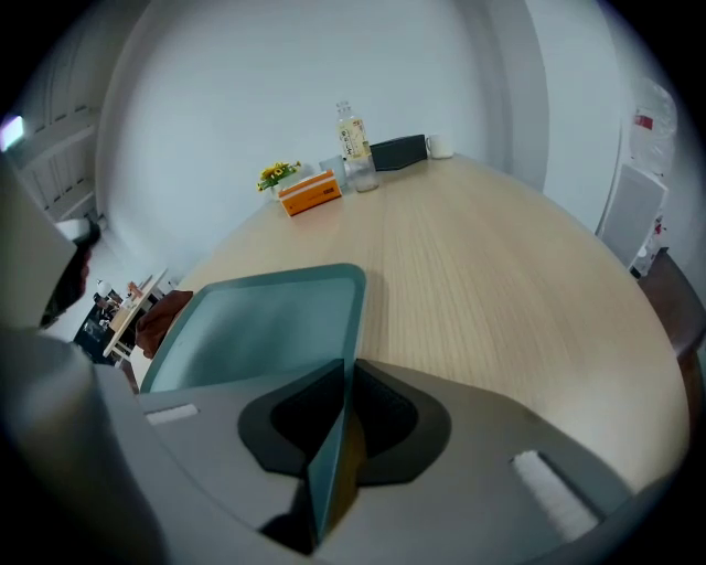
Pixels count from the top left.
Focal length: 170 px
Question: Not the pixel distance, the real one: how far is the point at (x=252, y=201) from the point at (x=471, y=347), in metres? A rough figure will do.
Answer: About 1.22 m.

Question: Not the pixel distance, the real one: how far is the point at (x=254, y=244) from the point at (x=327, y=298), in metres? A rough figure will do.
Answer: About 0.33 m.

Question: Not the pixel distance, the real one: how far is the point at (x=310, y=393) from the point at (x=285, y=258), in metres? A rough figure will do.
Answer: About 0.23 m.

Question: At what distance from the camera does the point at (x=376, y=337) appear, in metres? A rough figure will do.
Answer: About 0.12 m.

